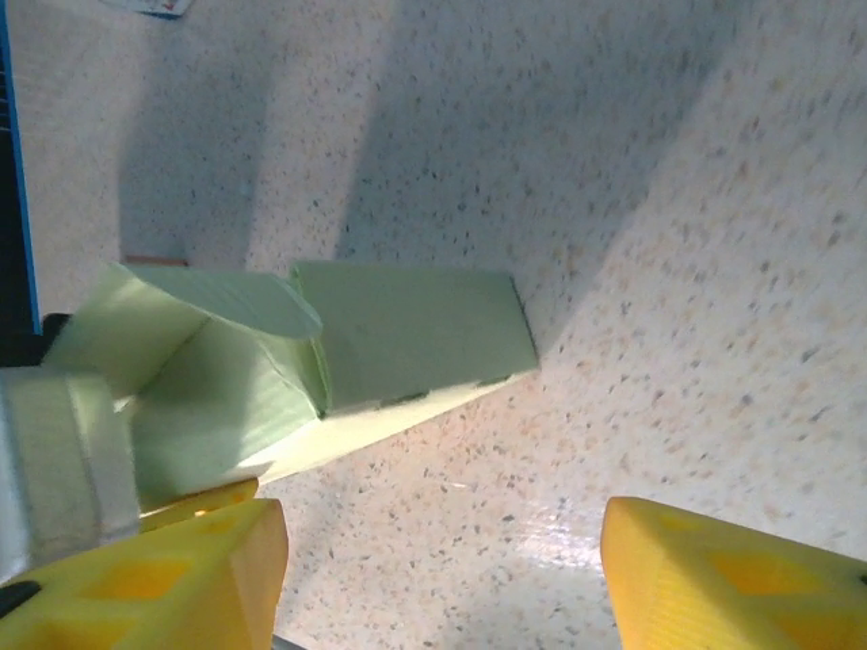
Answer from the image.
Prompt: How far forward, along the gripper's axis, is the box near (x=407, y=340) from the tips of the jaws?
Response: 2.7 in

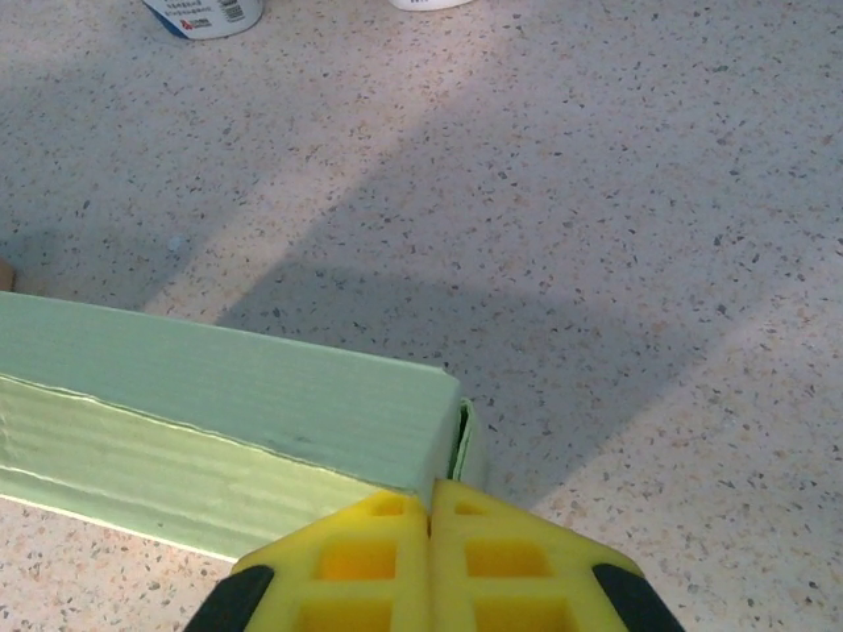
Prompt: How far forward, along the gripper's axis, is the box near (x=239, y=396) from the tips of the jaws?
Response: 0.5 in

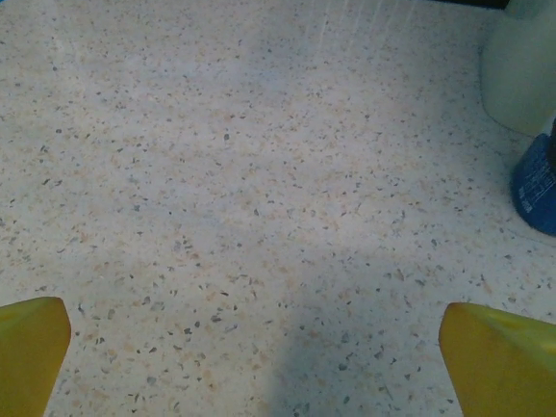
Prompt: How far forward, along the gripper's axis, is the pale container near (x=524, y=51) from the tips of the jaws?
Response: 6.9 in

